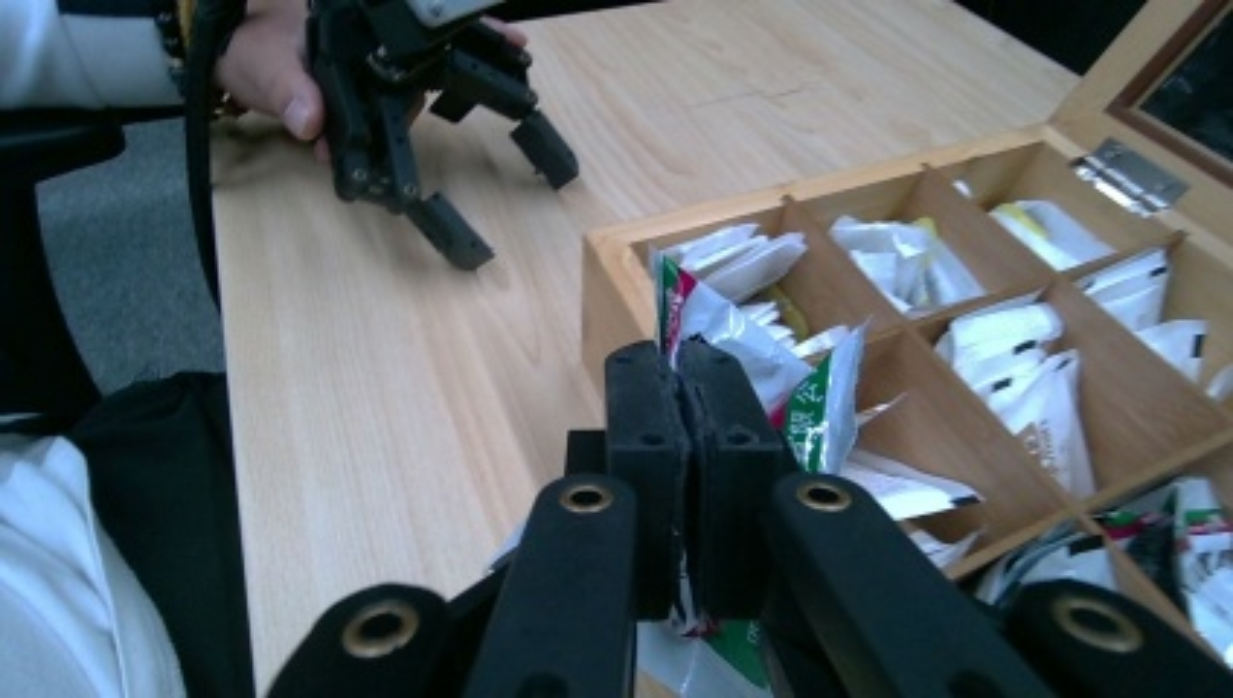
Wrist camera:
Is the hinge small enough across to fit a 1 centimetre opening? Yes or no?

No

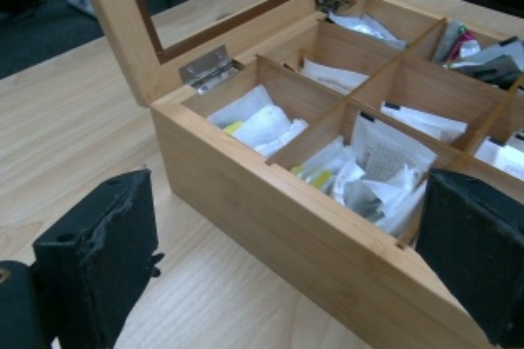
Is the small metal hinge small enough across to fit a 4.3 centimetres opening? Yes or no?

Yes

